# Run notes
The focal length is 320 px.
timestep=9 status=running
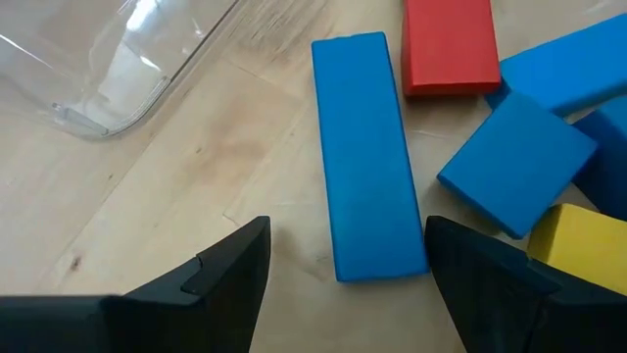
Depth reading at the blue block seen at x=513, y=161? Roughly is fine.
It's 95 millimeters away.
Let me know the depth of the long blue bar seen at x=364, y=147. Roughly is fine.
It's 107 millimeters away.
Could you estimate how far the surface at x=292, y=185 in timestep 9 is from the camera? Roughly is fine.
Somewhere near 124 millimeters.
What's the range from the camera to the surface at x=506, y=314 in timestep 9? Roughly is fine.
It's about 67 millimeters away.
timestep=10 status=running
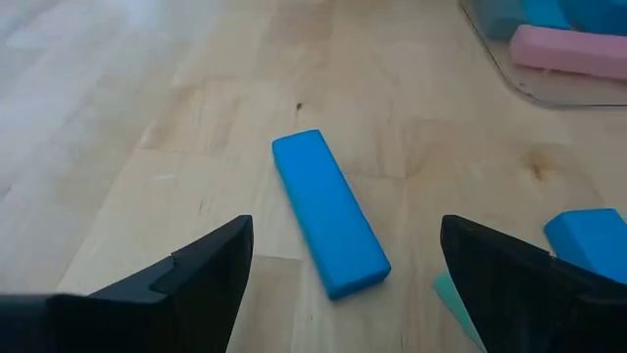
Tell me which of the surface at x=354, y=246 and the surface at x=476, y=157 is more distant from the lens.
I'd go with the surface at x=476, y=157.
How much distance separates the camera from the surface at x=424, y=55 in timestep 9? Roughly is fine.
Approximately 111 millimeters.
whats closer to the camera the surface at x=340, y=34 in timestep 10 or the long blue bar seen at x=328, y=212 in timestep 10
The long blue bar seen at x=328, y=212 in timestep 10 is nearer.
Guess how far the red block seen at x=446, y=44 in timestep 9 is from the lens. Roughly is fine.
Looks like 111 millimeters.
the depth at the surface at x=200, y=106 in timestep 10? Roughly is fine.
Around 184 millimeters.
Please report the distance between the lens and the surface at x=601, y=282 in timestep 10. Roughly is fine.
Estimated at 62 millimeters.
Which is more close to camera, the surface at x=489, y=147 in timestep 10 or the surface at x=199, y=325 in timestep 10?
Closer: the surface at x=199, y=325 in timestep 10
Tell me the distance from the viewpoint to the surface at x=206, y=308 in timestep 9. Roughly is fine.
About 61 millimeters from the camera.
